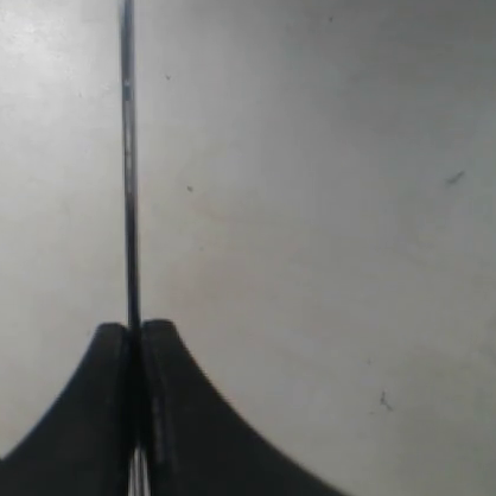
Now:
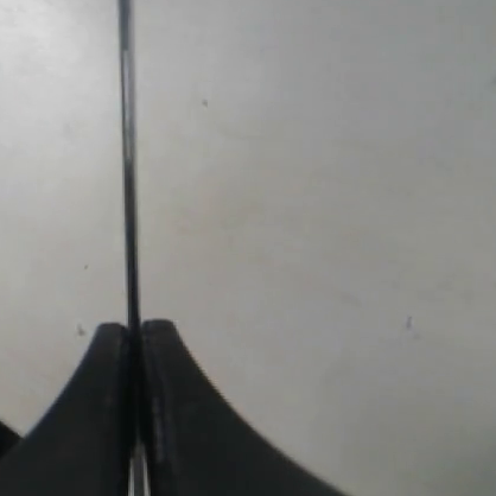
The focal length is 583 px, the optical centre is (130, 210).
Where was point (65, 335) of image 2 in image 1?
hidden
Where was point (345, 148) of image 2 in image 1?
[319, 234]
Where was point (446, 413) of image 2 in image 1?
[418, 481]
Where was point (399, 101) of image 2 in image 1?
[365, 193]
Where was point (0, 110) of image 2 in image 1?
[5, 185]
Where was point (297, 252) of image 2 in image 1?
[279, 327]
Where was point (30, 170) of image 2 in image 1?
[34, 241]
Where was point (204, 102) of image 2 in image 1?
[190, 185]
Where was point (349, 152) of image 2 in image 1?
[322, 238]
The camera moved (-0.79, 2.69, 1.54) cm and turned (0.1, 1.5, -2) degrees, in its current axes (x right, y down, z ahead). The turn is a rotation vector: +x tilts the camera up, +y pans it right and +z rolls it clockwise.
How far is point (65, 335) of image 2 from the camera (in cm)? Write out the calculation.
In image 1: hidden, so can't triangulate
Estimated depth ≈ 21.5 cm
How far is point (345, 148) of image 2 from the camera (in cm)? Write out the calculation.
In image 1: (319, 234)
Lens distortion: small
With the camera's turn undone = (319, 234) rotated by (-0.1, -1.5, 2) degrees = (301, 241)
Parallax in y = 241 - 148 = 93 px
Pixels from centre = 241 - 210 = 31 px
Depth = (focal length · move down - pixels from centre · move ahead) / parallax = (583 · 2.69 - 31 · 1.54) / 93 = (1568.27 - 47.74) / 93 = 1520.53 / 93 = 16.3 cm
